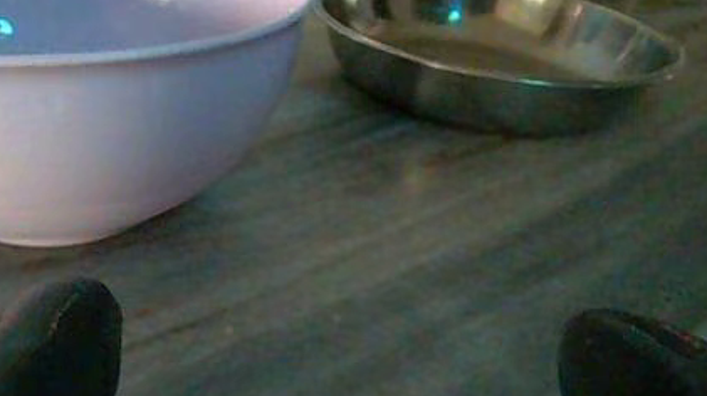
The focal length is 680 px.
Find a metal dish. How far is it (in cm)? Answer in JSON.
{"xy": [491, 56], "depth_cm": 35.2}
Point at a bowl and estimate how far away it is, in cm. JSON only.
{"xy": [24, 79], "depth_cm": 13.2}
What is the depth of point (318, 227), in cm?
21.9
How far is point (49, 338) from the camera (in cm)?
7.7
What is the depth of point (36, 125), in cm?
14.0
